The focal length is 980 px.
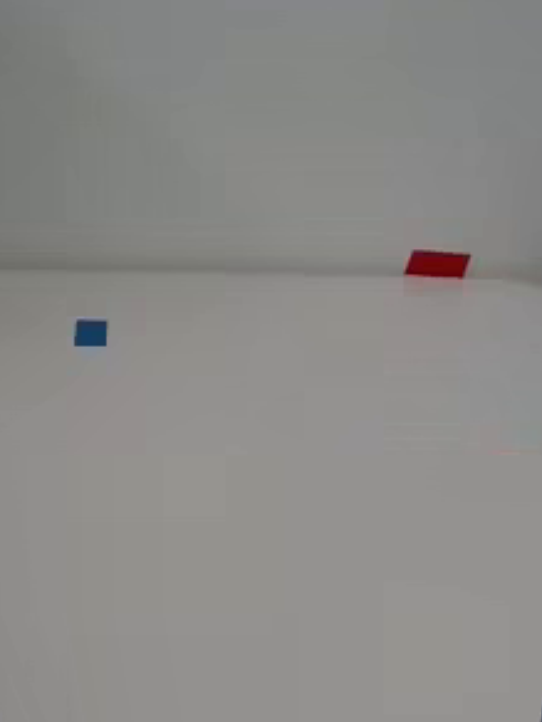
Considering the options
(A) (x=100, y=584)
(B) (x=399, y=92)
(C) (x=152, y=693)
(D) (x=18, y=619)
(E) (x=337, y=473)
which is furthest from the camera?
(B) (x=399, y=92)

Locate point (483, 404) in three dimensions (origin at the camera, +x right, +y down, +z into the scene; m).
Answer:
(0.115, 0.025, 0.547)

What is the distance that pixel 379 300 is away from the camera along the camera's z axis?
0.68m

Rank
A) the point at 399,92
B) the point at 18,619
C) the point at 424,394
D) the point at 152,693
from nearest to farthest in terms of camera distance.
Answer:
the point at 152,693 → the point at 18,619 → the point at 424,394 → the point at 399,92

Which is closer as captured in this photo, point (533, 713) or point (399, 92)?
point (533, 713)

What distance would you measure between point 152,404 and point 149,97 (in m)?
0.23

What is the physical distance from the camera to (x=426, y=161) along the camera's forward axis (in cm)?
68.7

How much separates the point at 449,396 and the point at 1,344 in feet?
0.83

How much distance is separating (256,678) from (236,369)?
0.25 m

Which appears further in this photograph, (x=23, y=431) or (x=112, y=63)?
(x=112, y=63)

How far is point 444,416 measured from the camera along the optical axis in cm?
52.6

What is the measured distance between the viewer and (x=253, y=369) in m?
0.55

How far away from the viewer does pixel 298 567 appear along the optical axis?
39.0 centimetres

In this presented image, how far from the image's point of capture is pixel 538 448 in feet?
1.65

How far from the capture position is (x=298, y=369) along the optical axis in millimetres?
563

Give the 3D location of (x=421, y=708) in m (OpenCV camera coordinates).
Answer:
(0.051, 0.118, 0.325)

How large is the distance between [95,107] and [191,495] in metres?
0.31

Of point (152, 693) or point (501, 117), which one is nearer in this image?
point (152, 693)

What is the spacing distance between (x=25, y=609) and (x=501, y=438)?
0.884 feet

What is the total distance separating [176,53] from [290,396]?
0.794ft

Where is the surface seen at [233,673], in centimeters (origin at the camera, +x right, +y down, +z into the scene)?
(-1.3, 10.8, 32.9)

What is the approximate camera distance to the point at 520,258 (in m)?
0.73

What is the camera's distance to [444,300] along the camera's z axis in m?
0.69
